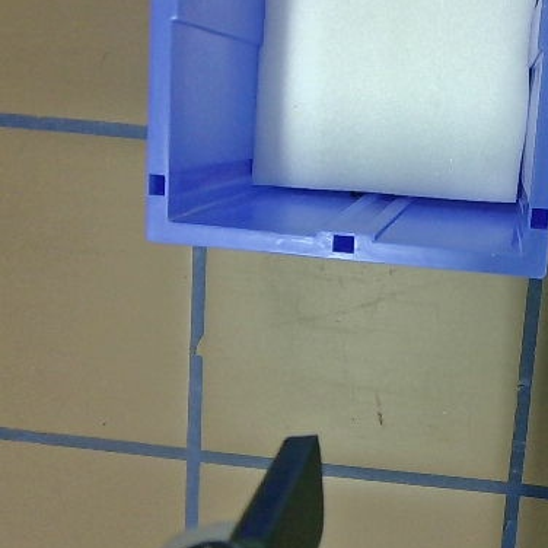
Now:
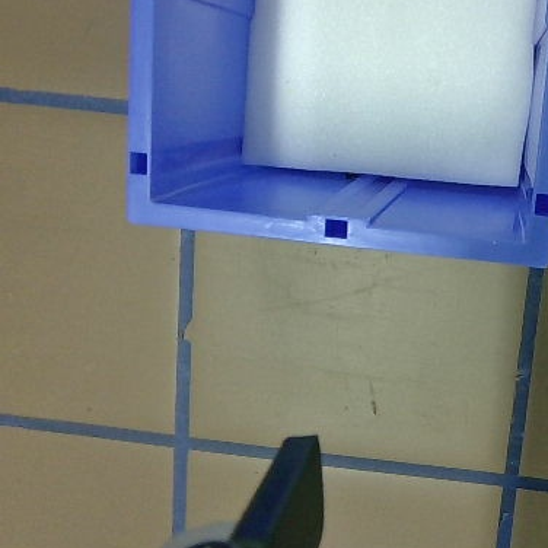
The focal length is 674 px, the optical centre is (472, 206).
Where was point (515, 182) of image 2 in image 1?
[513, 198]
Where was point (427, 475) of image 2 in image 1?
[433, 485]
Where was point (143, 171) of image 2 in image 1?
[161, 192]
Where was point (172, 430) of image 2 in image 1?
[184, 443]
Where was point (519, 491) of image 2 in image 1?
[522, 499]
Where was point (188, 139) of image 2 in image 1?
[203, 161]
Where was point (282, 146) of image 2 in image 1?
[290, 167]
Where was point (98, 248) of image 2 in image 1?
[113, 267]
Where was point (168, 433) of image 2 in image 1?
[180, 446]
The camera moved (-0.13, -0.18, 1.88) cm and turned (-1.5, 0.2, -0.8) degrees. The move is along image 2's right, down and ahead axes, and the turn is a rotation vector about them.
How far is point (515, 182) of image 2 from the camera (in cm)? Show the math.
In image 1: (513, 198)
Lens distortion: small
Without the rotation = (513, 198) rotated by (1.5, -0.2, 0.8) degrees = (511, 181)
Disparity in x = 511 - 515 = -4 px, too small to triangulate
Depth ≈ 41.9 cm
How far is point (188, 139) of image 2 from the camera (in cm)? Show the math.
In image 1: (203, 161)
Lens distortion: small
Without the rotation = (203, 161) rotated by (1.5, -0.2, 0.8) degrees = (200, 139)
Disparity in x = 200 - 188 = 12 px
Pixels from centre = 200 - 472 = -272 px
Depth = (focal length * move right - pixels from centre * move ahead) / disparity = (674 * (-0.13) - (-272) * 1.88) / 12 = (-87.62 - (-511.36)) / 12 = 423.74 / 12 = 35.3 cm
